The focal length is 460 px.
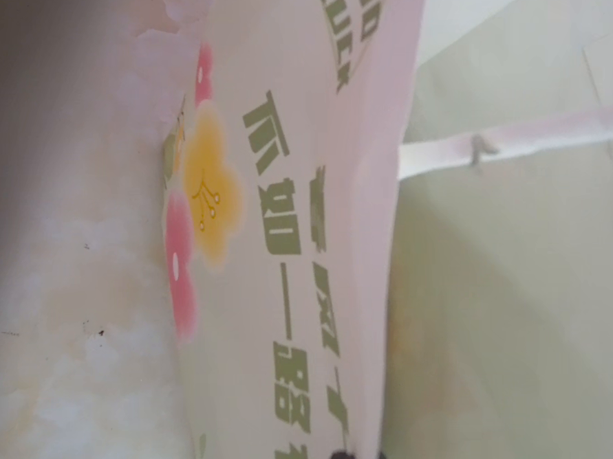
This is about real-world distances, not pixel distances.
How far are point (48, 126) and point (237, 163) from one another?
7.40 inches

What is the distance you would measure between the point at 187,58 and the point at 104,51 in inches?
1.92

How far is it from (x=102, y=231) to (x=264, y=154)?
19.3 cm

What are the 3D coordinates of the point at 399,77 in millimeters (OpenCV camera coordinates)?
(16, -25, 78)

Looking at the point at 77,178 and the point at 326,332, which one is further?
the point at 77,178

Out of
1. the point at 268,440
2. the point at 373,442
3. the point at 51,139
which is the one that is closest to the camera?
the point at 373,442

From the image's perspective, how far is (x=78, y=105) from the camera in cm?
29.2

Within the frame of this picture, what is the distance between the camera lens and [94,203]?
290 mm

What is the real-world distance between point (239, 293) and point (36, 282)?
0.576ft

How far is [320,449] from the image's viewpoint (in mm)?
105

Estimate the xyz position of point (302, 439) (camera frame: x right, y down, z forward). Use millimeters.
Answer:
(0, 47, 114)

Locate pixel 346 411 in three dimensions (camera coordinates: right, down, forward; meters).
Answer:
(0.008, 0.033, 0.090)

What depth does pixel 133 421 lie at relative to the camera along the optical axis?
0.941 feet

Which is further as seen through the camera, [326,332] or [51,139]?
[51,139]

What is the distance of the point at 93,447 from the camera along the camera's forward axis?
0.28 meters

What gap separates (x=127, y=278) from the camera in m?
0.29

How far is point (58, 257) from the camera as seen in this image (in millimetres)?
282

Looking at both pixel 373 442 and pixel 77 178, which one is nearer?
pixel 373 442

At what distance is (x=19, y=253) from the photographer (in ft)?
0.90

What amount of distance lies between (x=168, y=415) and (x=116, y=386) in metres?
0.03

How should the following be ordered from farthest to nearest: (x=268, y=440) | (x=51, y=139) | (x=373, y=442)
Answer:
(x=51, y=139) > (x=268, y=440) > (x=373, y=442)

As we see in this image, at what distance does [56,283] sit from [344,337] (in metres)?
0.24

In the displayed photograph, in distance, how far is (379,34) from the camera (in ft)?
0.27
